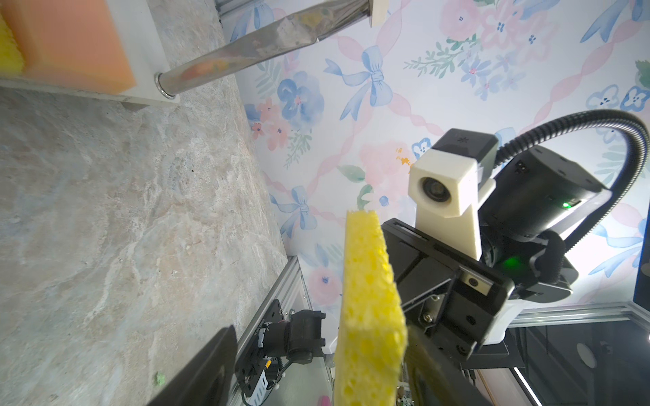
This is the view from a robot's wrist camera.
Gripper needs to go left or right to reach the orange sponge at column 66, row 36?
left
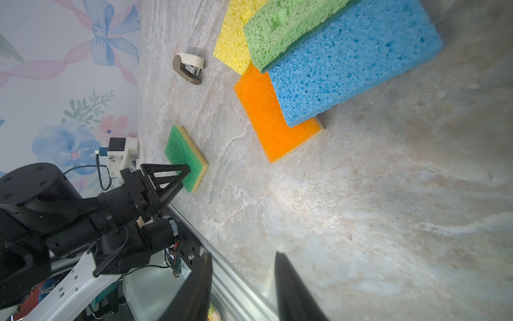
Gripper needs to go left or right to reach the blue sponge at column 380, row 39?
right
